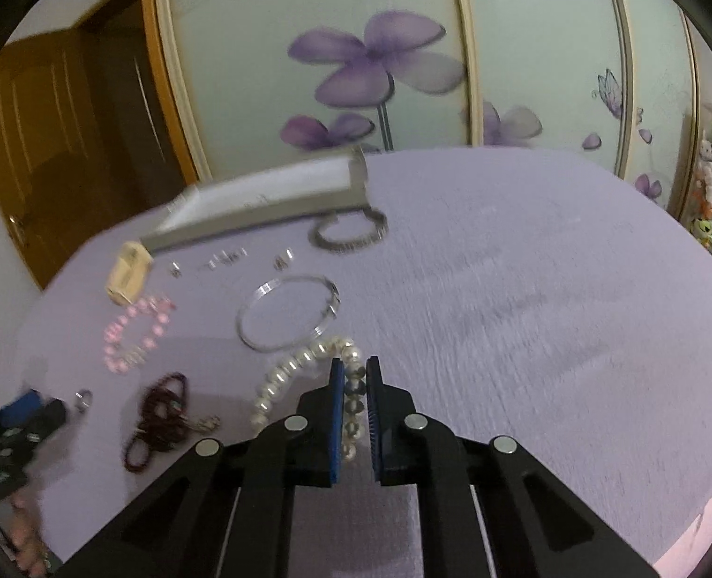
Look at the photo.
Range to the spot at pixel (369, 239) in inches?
roughly 9.6 in
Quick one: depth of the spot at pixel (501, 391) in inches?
roughly 5.0 in
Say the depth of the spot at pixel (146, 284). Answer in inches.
roughly 10.1 in
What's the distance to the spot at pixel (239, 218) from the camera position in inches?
roughly 11.3 in
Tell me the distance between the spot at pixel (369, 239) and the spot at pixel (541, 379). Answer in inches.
roughly 6.8 in
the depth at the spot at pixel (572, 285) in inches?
roughly 6.8 in
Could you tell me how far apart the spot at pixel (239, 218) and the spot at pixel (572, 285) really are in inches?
roughly 12.5 in
